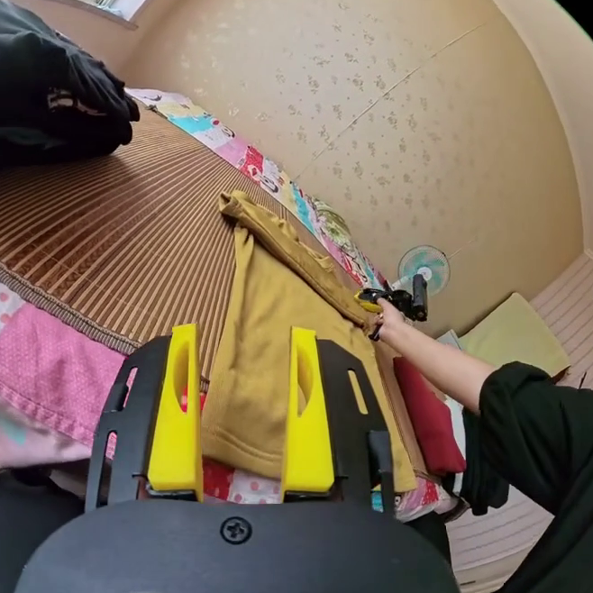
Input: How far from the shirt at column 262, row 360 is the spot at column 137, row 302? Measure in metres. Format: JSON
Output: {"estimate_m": 0.167}
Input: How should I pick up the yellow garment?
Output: Pinch the fabric gently at an edge and lift slowly so it doesn't snag or bunch up.
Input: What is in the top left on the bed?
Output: A pile of black fabric
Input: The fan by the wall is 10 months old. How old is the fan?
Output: The fan is 10 months old.
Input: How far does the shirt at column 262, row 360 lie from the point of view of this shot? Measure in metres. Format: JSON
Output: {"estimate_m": 0.315}
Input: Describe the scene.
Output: A mustard-yellow long-sleeved garment is spread out on a bed covered with a brown striped mat and colorful bedding. A person in dark clothing reaches in from the right holding a black and yellow gripper, and another gripper's yellow jaws are in the foreground. Other folded fabrics lie to the right, with a fan near the patterned wall.
